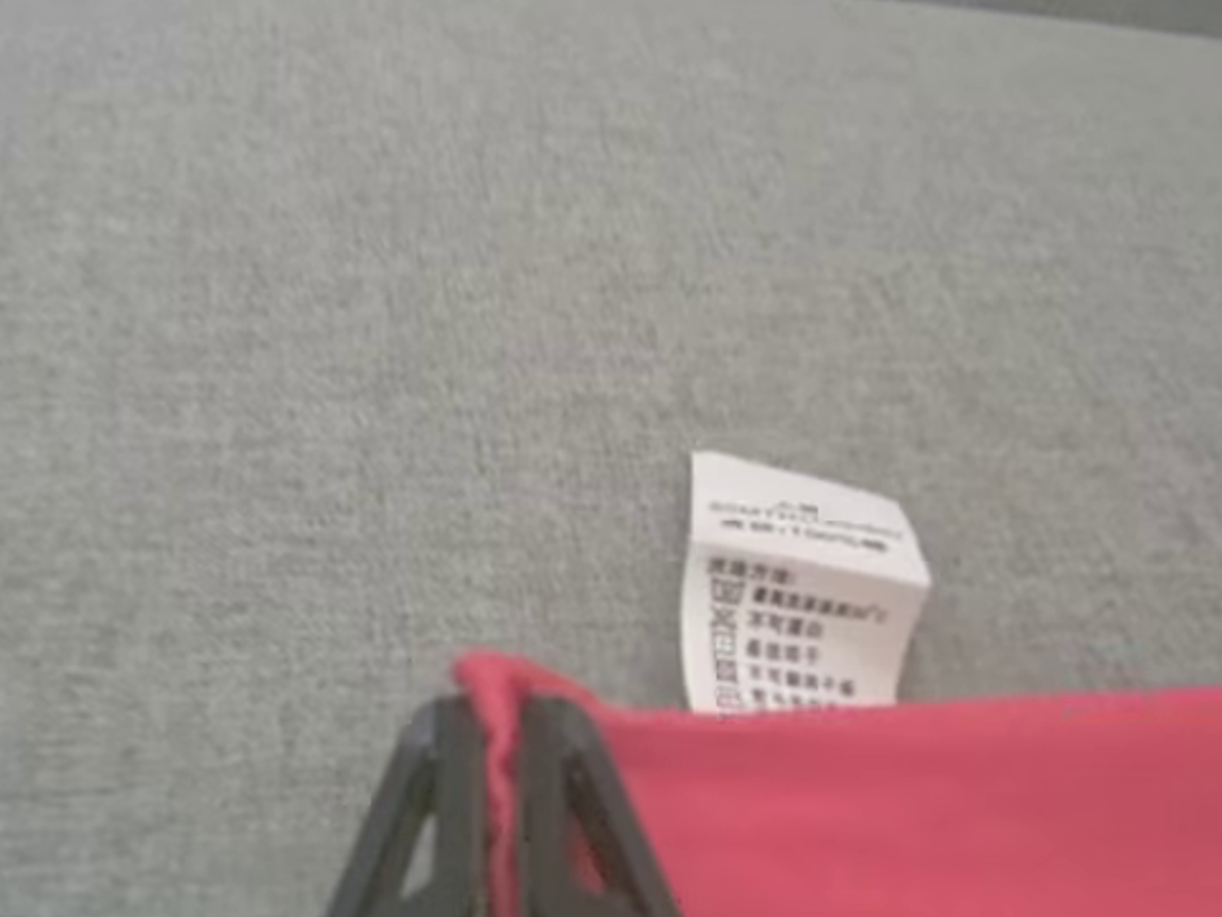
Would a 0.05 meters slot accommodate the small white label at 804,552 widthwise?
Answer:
Yes.
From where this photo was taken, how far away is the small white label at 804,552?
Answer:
143 millimeters from the camera.
